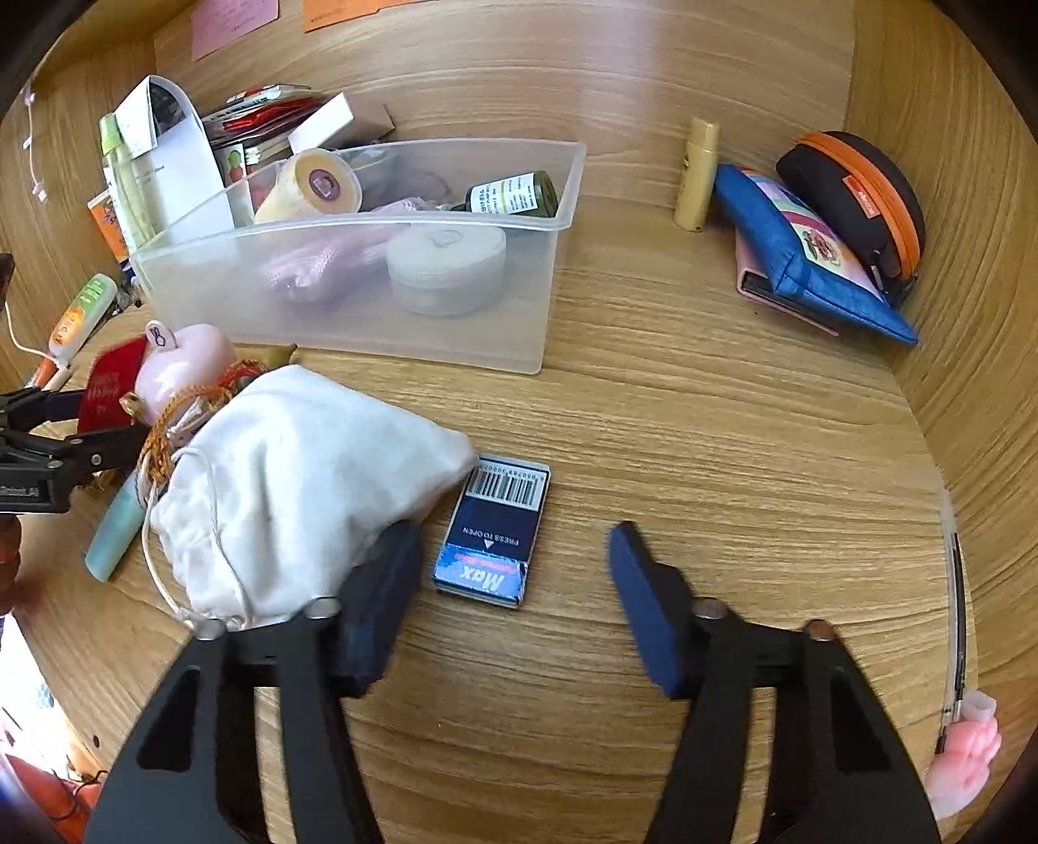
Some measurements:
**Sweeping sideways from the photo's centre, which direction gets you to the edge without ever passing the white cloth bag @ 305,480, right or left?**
right

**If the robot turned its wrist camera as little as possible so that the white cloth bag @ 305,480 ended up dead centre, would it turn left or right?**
left

